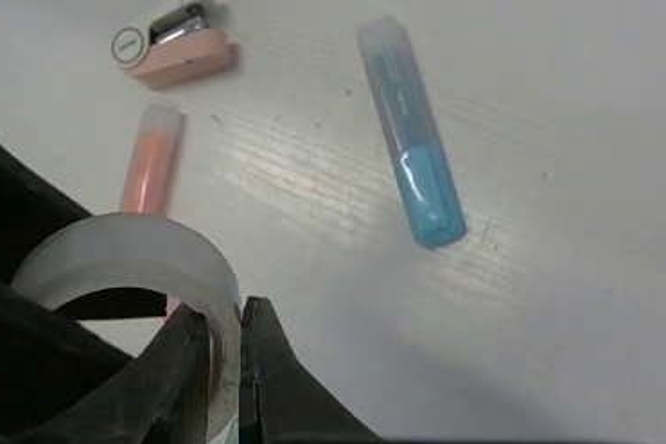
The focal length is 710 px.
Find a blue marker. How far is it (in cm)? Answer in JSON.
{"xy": [424, 177], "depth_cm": 33.2}
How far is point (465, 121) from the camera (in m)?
0.34
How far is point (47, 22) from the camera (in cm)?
45.9
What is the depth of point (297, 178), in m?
0.37
